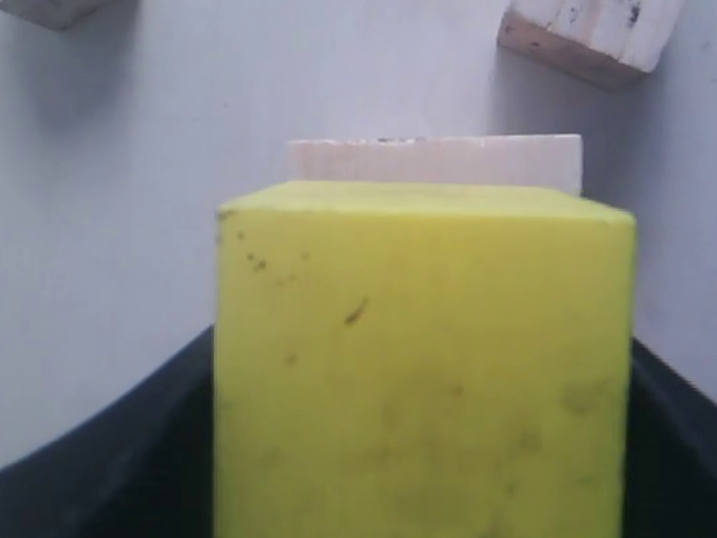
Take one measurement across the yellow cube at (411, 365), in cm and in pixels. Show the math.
Real span ≈ 5.5 cm
Edges: (216, 365), (628, 365)
Span in the image = 628 − 216 = 412 px
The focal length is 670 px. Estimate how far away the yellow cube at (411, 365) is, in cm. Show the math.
Distance from the camera = focal length × real span ÷ span in the image = 670 × 5.5 ÷ 412 = 8.9 cm
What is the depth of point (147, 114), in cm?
26.1
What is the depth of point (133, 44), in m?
0.26
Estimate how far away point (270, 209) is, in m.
0.09
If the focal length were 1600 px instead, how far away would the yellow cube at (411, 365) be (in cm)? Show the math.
Distance from the camera = focal length × real span ÷ span in the image = 1600 × 5.5 ÷ 412 = 21.4 cm
